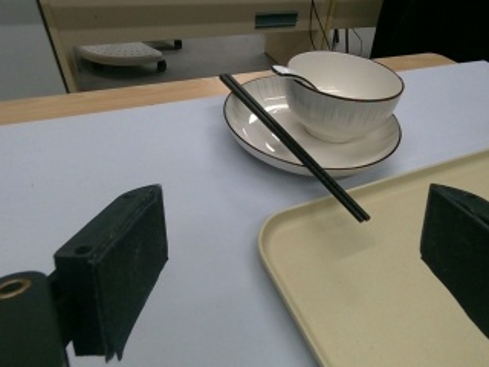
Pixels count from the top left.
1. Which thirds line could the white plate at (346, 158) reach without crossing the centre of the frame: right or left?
right
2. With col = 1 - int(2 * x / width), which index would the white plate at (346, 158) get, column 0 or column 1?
column 0
